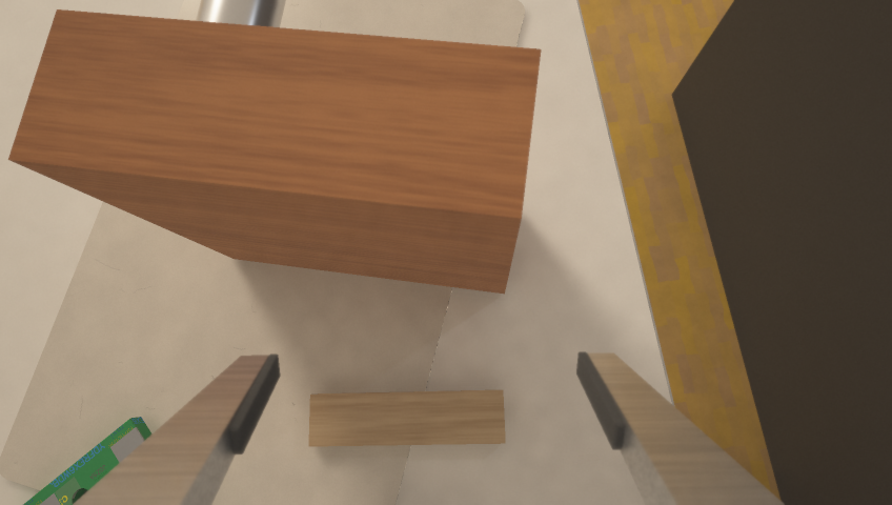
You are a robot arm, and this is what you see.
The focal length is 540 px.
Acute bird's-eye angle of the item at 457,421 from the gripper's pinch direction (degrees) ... 1°
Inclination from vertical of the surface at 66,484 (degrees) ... 90°
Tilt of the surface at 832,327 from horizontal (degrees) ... 90°
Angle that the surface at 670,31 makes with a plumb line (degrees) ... 90°
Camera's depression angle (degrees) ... 77°
